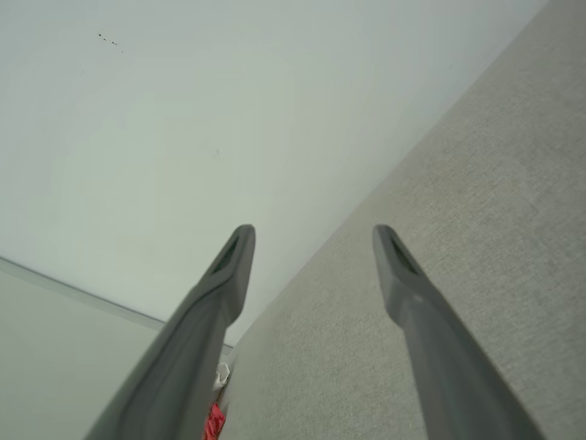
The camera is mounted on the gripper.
The distance between the camera and point column 281, row 373 comes out to 16 inches.
Between point column 311, row 115 and point column 94, row 146, the one more in the foreground is point column 311, row 115.
The distance between the camera and point column 281, row 66 comes out to 20 inches.
Relative to the camera, point column 282, row 205 sits at a depth of 27 inches.
The 3D distance between point column 282, row 205 and point column 281, row 373 comes to 15 inches.
The straight-line distance between point column 361, row 188 and point column 94, row 146 is 23 inches.
The range from the camera to point column 361, row 188 is 25 inches.
The depth of point column 13, row 349 is 31 inches.
